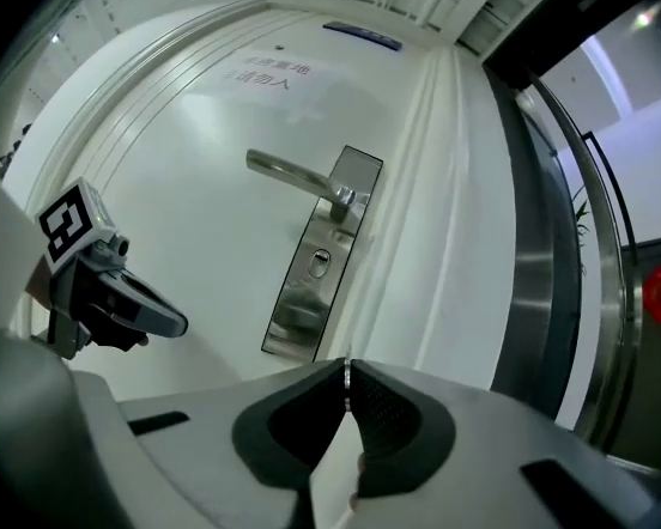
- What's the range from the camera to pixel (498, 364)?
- 22.5 centimeters
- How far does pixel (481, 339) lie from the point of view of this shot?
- 23.3 centimeters
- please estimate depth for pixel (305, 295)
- 22.4 centimeters
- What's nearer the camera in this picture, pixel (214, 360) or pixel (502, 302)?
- Pixel (214, 360)
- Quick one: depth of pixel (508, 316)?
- 24.4 centimeters
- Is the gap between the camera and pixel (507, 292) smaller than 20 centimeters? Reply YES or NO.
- NO
